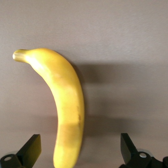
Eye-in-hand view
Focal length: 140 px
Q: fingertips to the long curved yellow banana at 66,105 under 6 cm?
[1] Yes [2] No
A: 1
